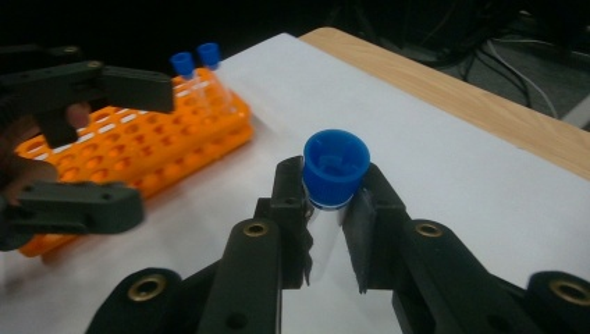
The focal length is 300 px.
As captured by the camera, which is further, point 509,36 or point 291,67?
point 509,36

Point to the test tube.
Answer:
(334, 188)

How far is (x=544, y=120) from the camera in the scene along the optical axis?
0.353m

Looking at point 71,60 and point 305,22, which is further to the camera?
point 305,22

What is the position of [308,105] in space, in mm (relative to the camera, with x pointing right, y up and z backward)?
(17, 78, -387)

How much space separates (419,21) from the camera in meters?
1.364

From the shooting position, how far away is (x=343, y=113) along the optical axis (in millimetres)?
370

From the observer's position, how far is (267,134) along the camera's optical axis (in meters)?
0.359

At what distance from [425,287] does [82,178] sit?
307mm

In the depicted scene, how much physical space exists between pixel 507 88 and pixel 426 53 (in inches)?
15.39

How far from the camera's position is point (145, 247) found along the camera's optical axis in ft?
0.898

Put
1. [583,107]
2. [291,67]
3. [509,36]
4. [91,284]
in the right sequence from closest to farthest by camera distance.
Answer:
[91,284] < [291,67] < [583,107] < [509,36]

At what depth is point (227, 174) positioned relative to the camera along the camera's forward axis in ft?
1.058

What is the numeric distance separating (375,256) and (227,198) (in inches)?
9.45

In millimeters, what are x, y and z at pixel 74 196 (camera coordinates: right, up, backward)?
(-81, -11, -111)

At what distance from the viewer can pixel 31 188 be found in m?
0.111

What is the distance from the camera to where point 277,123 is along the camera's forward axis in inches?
14.55

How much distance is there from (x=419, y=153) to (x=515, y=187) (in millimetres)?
88
